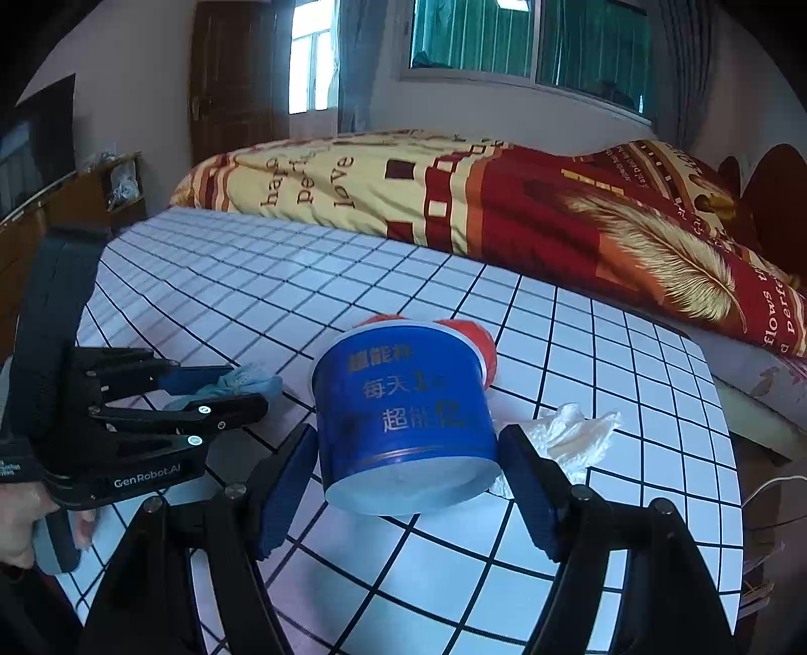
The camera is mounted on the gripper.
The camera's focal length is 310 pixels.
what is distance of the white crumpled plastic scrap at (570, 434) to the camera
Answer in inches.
Approximately 5.4 inches.
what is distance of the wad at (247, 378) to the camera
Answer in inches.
Approximately 6.8 inches.
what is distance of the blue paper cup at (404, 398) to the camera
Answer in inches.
Approximately 3.9 inches.
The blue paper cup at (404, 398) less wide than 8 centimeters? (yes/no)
Yes
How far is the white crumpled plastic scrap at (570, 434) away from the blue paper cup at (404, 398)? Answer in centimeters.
I get 9.5 centimeters.
